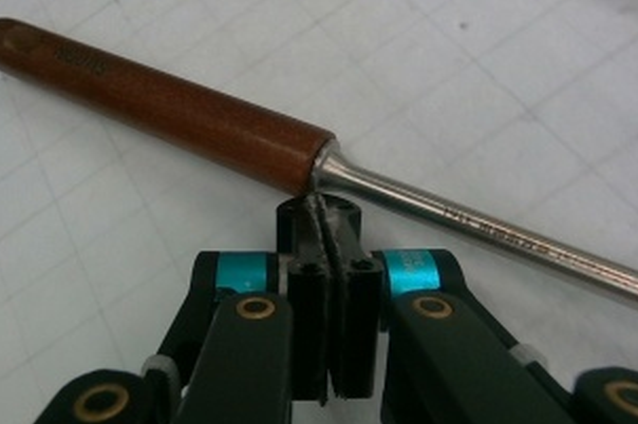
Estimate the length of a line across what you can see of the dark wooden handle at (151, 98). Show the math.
Actual span ≈ 1.7 cm
Edges: (140, 128), (163, 71)
Span in pixels = √((163 − 140)² + (128 − 71)²) = 61 px
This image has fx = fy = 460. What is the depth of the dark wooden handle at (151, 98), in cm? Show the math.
Distance = focal length × actual span / span in pixels = 460 × 1.7 / 61 = 12.8 cm
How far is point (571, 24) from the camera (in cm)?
11.7
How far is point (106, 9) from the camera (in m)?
0.161
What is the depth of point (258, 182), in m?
0.122
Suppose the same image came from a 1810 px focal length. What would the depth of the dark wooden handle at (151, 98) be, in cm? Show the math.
Distance = focal length × actual span / span in pixels = 1810 × 1.7 / 61 = 50.4 cm
